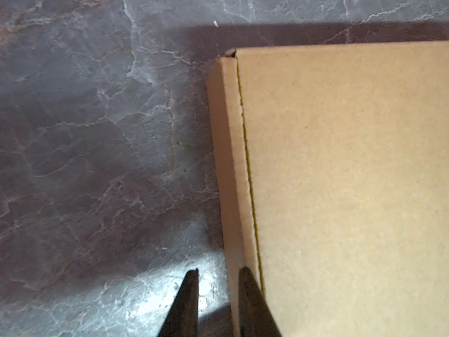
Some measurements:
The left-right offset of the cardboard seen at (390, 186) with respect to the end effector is 8.3 centimetres to the right.
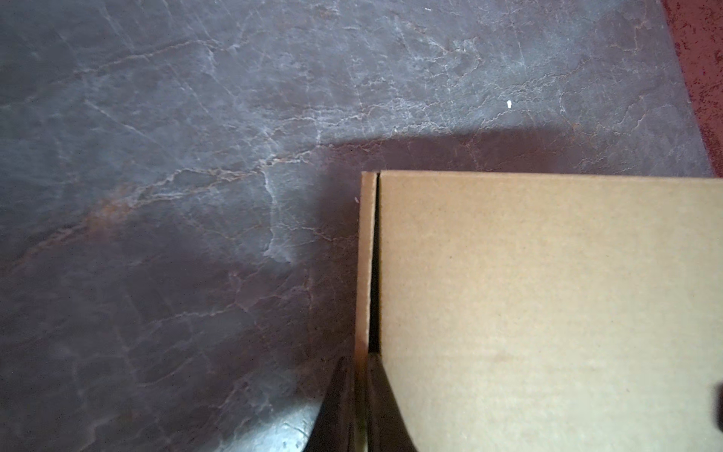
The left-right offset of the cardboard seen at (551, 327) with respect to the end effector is 8.8 centimetres to the right.
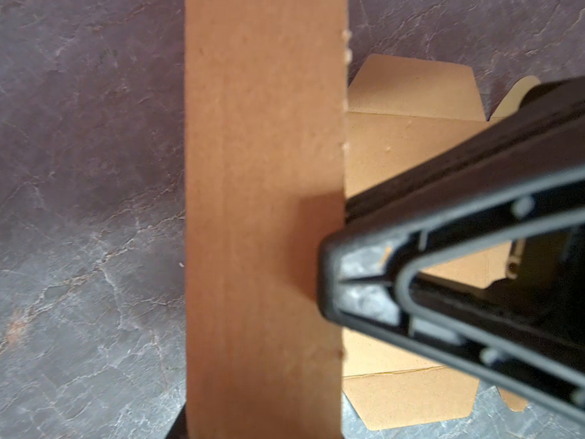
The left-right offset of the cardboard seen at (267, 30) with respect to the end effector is 0.4 centimetres to the right.
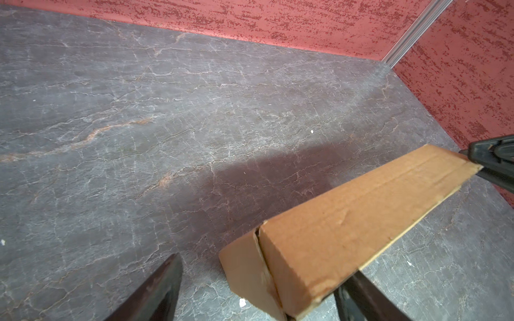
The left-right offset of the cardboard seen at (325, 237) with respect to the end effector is 3.3 centimetres to the right.
